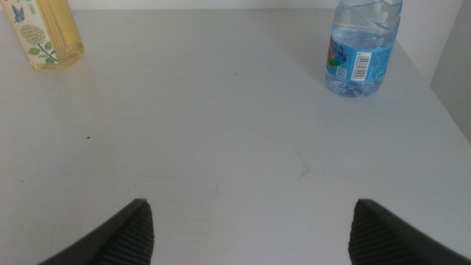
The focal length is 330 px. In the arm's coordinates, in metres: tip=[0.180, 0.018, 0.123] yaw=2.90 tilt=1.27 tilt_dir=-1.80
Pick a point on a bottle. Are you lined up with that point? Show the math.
Bottle: at (365, 26)
Where the gripper would land, going straight down: below the image
Offset right in the image ≈ 0.116 m
Offset up in the image ≈ 0.241 m
Image right, in the arm's axes = (cos(yaw), sin(yaw)) = (cos(2.90), sin(2.90)) = (-0.971, 0.239)
Image up, in the arm's axes = (-sin(yaw), cos(yaw)) = (-0.239, -0.971)
Move = offset right × image right + offset up × image up = 0.116 × (-0.971, 0.239) + 0.241 × (-0.239, -0.971) = (-0.170, -0.206) m
Target = tip + move = (0.180, 0.018) + (-0.170, -0.206) = (0.010, -0.188) m
Distance to move = √((-0.170)² + (-0.206)²) = 0.267 m
Lined up (within 0.02 m)? 0.267 ≥ 0.02, so no
